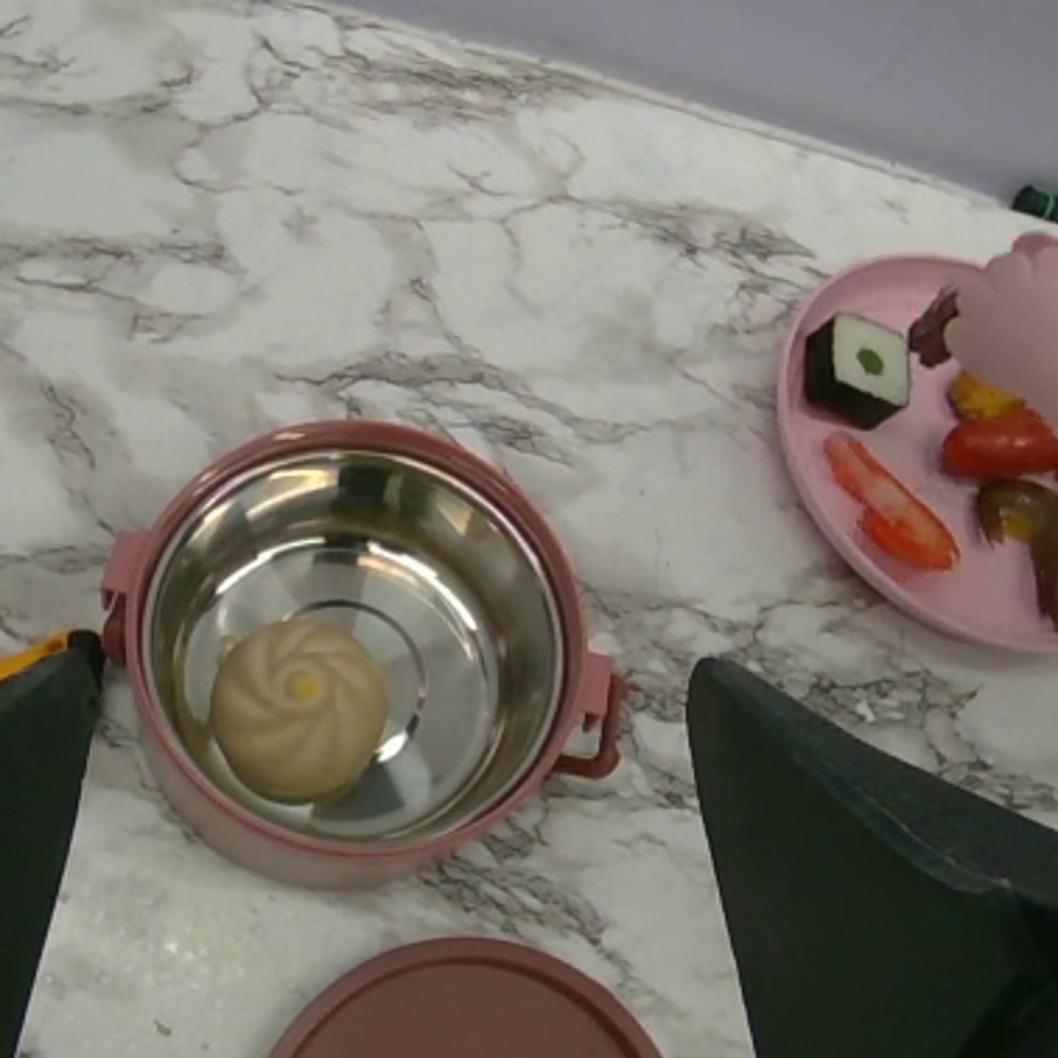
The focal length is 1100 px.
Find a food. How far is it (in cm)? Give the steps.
Pixel: (855, 362)
Opposite edges: (856, 314), (856, 424)
Apparent size = 424 − 314 = 110 px
Real size ≈ 4.9 cm
Distance = focal length × real size ÷ apparent size = 1100 × 4.9 ÷ 110 = 49.0 cm
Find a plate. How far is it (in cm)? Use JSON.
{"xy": [983, 600], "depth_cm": 46.8}
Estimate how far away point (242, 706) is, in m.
0.352
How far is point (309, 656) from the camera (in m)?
0.359
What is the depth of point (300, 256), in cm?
47.8
